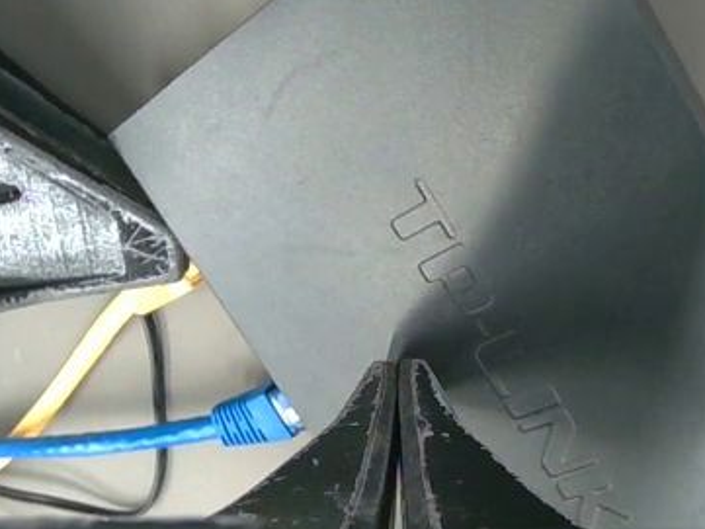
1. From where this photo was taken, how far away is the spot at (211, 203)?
5.1 in
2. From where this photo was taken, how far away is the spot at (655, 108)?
3.8 in
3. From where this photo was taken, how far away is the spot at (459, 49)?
4.1 in
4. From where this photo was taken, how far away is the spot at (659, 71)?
3.7 in
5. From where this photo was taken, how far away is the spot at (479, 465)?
3.6 in
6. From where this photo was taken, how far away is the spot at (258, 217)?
5.0 in
